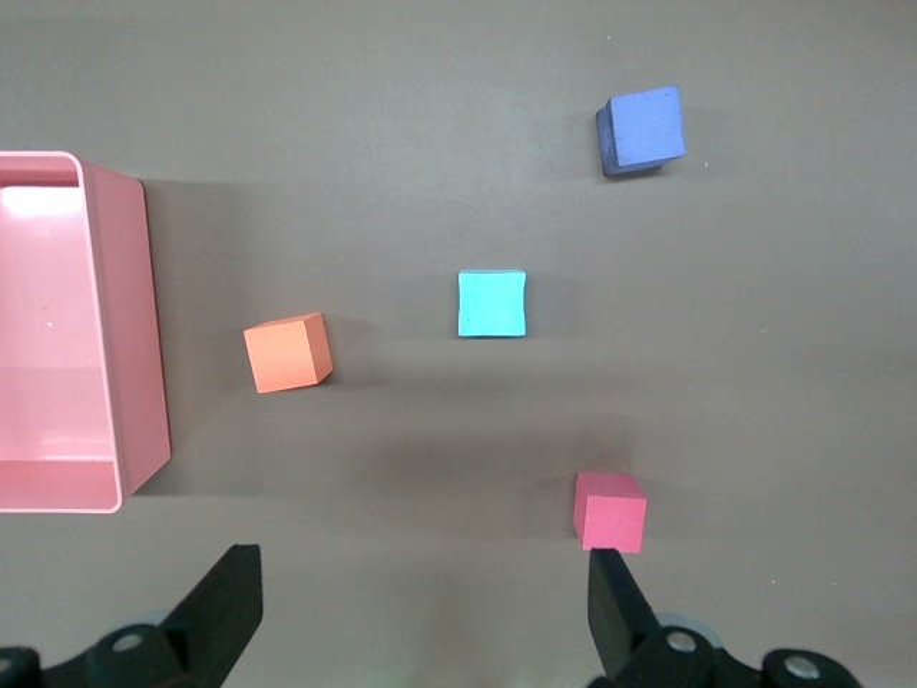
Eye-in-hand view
For the fingers to point straight at the blue block at 641,136, how much horizontal and vertical travel is needed?
=> 16 cm to the right, then 22 cm up
What is the forward (approach-axis) distance from the jaw tips to the blue block at 641,136?
=> 33 cm
